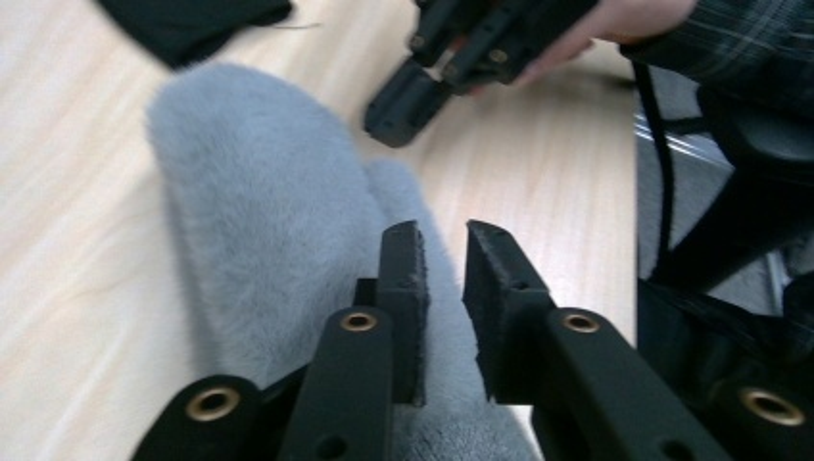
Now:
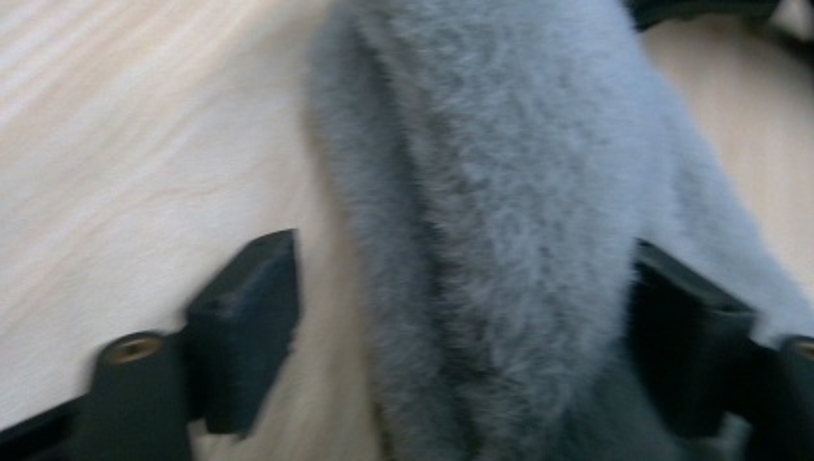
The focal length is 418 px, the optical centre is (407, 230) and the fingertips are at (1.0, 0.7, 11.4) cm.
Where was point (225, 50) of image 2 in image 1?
[123, 192]
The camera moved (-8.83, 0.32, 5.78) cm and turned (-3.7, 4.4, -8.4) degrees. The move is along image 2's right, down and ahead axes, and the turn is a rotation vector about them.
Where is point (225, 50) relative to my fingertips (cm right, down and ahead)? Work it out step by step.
Same point in image 1: (123, 192)
Lens distortion: small
Without the rotation = (123, 192) rotated by (3.7, -4.4, 8.4) degrees = (81, 115)
Shift in x = 81 - 225 = -144 px
Pixels from centre = 81 - 407 = -326 px
Depth = (focal length * move right - pixels from centre * move ahead) / shift = (418 * (-8.83) - (-326) * 5.78) / (-144) = (-3690.94 - (-1884.28)) / (-144) = -1806.66 / (-144) = 12.5 cm
Right of the camera = (x - centre x) * depth / focal length = (225 - 407) * 12.5 / 418 = -5.4 cm
Down from the camera = (y - centre y) * depth / focal length = (50 - 230) * 12.5 / 418 = -5.4 cm
From the fingertips = (right, down, depth) - fingertips = (-5.4, -5.4, 12.5) - (1.0, 0.7, 11.4) = (-6.4, -6.1, 1.1) cm
Is that point where the fingertips would close? no
